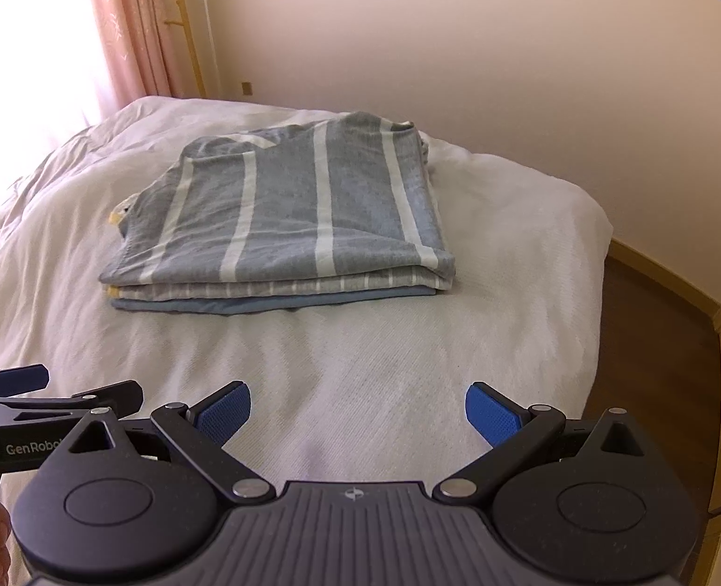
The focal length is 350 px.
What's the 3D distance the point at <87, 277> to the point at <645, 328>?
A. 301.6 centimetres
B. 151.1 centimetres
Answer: B.
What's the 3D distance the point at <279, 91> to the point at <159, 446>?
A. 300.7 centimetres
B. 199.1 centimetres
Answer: B.
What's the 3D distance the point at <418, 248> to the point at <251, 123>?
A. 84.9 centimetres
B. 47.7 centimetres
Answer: B.
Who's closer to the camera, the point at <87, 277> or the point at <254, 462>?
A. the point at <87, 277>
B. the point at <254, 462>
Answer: B.
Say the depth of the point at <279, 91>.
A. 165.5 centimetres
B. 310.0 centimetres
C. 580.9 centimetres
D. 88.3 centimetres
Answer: A.
